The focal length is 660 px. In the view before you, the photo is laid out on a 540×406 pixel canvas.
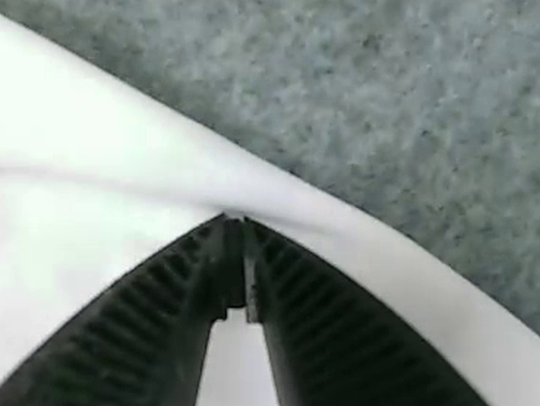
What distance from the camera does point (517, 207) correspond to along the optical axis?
0.124 meters

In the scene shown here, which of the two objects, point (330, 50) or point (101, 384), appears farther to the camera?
point (330, 50)

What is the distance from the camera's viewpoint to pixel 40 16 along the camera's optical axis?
0.110m

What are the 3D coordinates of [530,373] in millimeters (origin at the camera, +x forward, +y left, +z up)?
(134, -51, -33)

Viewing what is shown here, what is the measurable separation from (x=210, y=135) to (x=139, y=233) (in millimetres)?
22

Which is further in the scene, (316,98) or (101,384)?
(316,98)

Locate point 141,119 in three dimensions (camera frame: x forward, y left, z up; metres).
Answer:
(0.112, 0.022, 0.014)

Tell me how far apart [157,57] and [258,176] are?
0.027 m

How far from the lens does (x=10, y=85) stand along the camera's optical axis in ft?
0.359

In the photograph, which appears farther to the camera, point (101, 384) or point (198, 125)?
point (198, 125)

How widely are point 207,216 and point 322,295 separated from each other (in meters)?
0.026

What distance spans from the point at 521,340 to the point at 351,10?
0.072m

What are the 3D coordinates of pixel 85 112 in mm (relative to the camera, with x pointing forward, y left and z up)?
(111, 31, 15)

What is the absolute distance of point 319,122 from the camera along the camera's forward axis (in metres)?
0.117

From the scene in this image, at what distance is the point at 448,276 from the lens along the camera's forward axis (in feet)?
0.415

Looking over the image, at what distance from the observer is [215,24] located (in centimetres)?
11.1

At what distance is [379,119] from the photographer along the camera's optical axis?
4.61 inches

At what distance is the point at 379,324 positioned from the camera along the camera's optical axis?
0.101 m

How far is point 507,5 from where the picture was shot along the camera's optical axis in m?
0.110

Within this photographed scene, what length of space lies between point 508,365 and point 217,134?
72 millimetres
